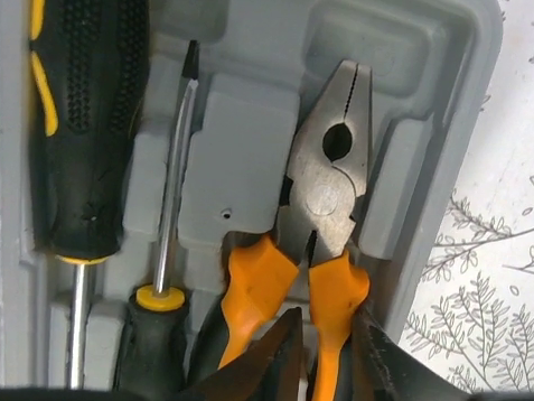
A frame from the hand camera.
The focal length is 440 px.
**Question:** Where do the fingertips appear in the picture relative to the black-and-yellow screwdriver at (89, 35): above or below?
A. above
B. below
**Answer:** B

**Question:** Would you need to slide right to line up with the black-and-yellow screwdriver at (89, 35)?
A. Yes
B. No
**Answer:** B

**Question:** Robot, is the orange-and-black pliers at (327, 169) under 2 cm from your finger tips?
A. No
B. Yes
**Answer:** A

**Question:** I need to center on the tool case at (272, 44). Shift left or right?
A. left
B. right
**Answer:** A

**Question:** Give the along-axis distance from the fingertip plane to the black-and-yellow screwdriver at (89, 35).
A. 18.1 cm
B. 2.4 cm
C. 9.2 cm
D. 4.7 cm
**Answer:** B

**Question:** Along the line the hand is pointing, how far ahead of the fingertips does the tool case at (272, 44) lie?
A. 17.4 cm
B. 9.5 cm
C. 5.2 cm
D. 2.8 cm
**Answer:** C

